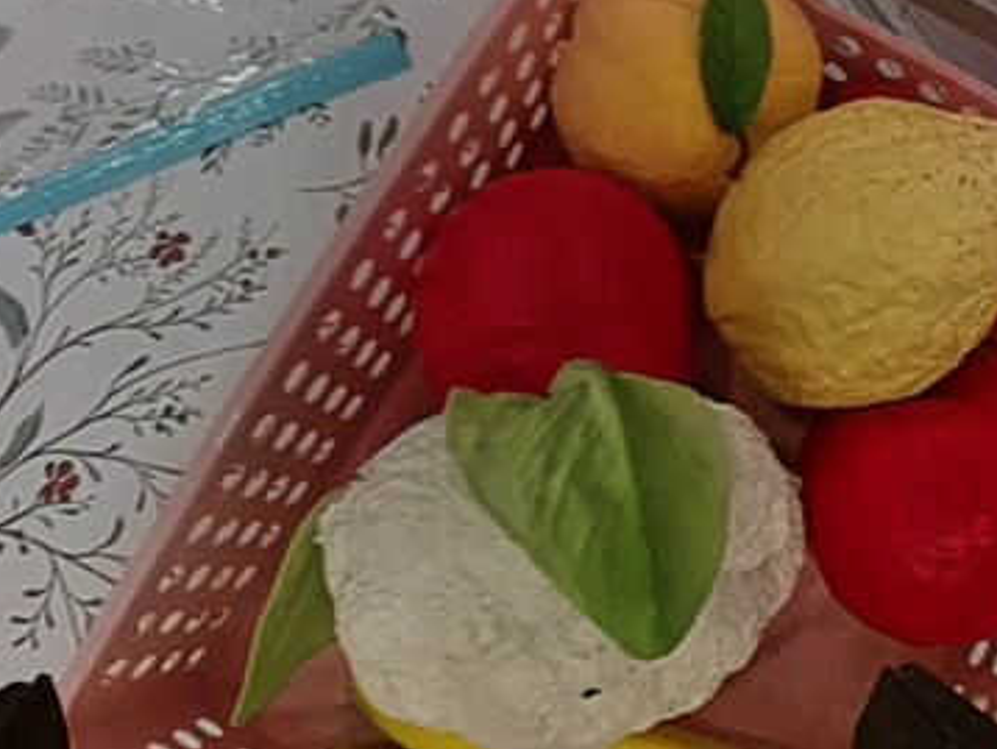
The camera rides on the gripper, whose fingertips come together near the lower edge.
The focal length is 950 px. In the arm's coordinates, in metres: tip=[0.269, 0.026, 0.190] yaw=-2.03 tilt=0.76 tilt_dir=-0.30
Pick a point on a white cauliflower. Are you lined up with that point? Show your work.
White cauliflower: at (460, 641)
Spot straight below the gripper: (524, 653)
Gap right in the image ≈ -0.012 m
Gap up in the image ≈ 0.002 m
Image right, in the arm's axes = (cos(yaw), sin(yaw)) = (cos(-2.03), sin(-2.03)) = (-0.443, -0.896)
Image up, in the arm's axes = (-sin(yaw), cos(yaw)) = (0.896, -0.443)
Move = gap right * image right + gap up * image up = -0.012 * (-0.443, -0.896) + 0.002 * (0.896, -0.443) = (0.007, 0.010) m
Goal = tip + move = (0.269, 0.026) + (0.007, 0.010) = (0.276, 0.036) m
Distance to move = sqrt(0.007^2 + 0.010^2) = 0.012 m
Lined up (within 0.02 m)? 0.012 < 0.02, so yes
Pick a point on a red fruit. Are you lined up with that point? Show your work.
Red fruit: at (552, 271)
Spot straight below the gripper: (524, 653)
Gap right in the image ≈ 0.007 m
Gap up in the image ≈ 0.084 m
Image right, in the arm's axes = (cos(yaw), sin(yaw)) = (cos(-2.03), sin(-2.03)) = (-0.443, -0.896)
Image up, in the arm's axes = (-sin(yaw), cos(yaw)) = (0.896, -0.443)
Move = gap right * image right + gap up * image up = 0.007 * (-0.443, -0.896) + 0.084 * (0.896, -0.443) = (0.072, -0.043) m
Goal = tip + move = (0.269, 0.026) + (0.072, -0.043) = (0.341, -0.017) m
Distance to move = sqrt(0.072^2 + (-0.043)^2) = 0.084 m
Lined up (within 0.02 m)? 0.084 >= 0.02, so no
